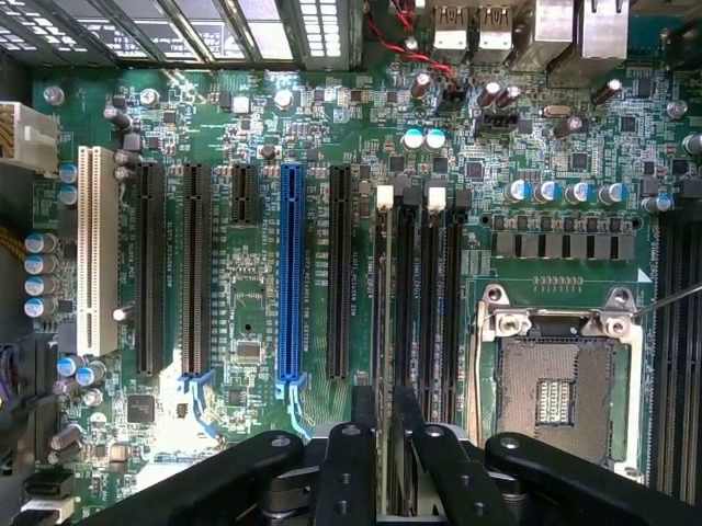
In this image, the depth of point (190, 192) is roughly 18 centimetres.
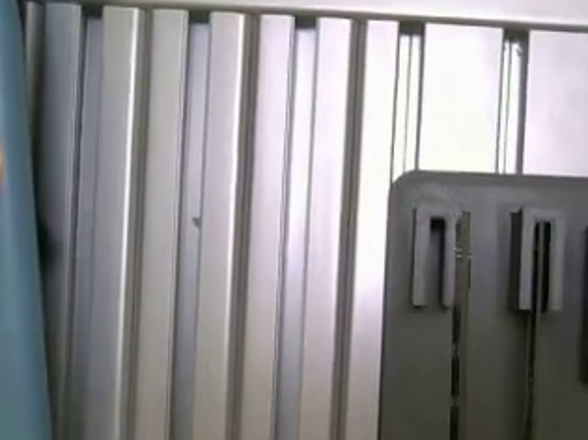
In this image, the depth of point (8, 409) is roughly 25 centimetres.
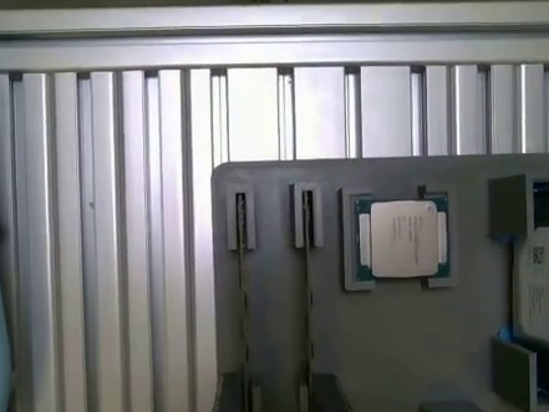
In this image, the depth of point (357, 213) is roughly 28 centimetres.
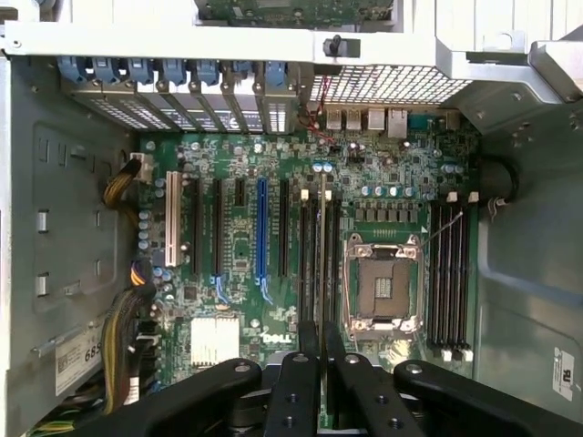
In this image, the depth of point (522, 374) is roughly 28 centimetres.
